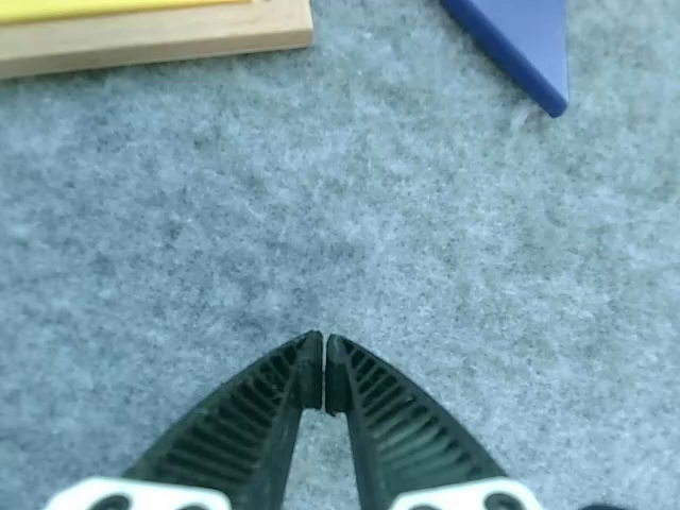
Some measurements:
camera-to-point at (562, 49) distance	14.8 cm
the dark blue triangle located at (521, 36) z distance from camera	14.7 cm
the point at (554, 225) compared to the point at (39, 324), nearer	the point at (39, 324)
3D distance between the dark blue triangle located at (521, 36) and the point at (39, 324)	15.8 cm
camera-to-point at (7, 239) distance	12.5 cm
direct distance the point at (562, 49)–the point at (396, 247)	8.1 cm
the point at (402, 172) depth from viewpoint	14.2 cm
